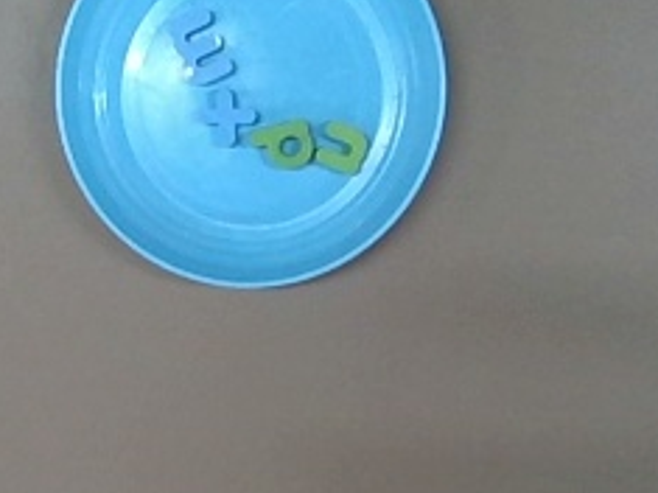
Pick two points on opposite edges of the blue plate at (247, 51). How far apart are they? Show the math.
Real size ≈ 19.8 cm
Edge pixels: (57, 88), (443, 88)
Size in pixels = 443 - 57 = 386 px
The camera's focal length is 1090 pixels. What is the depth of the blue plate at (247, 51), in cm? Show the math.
Depth = focal length · real size / size in pixels = 1090 · 19.8 / 386 = 55.9 cm
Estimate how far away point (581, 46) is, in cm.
56.5
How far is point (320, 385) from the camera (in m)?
0.605
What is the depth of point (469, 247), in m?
0.587
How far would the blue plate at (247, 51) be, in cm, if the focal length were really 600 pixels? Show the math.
Depth = focal length · real size / size in pixels = 600 · 19.8 / 386 = 30.8 cm
